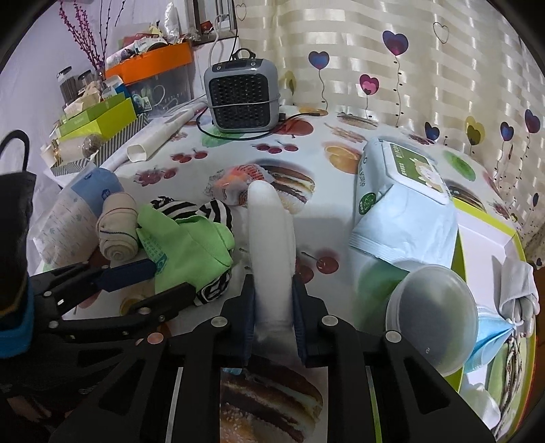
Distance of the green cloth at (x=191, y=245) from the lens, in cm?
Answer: Maybe 15.2 cm.
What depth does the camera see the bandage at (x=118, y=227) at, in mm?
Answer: The bandage at (x=118, y=227) sits about 160 mm away.
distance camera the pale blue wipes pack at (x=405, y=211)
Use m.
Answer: About 0.134 m from the camera.
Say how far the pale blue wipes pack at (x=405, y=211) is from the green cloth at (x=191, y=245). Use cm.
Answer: It's about 16.5 cm.
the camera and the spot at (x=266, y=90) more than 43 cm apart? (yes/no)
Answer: no
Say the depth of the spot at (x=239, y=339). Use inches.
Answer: About 2.8 in.
